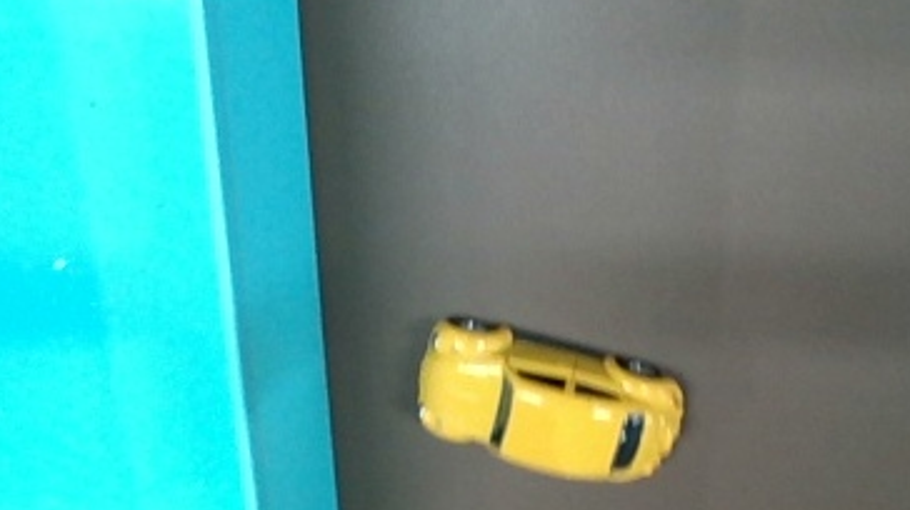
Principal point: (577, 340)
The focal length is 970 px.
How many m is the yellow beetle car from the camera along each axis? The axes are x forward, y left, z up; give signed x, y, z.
(0.374, 0.008, -0.025)
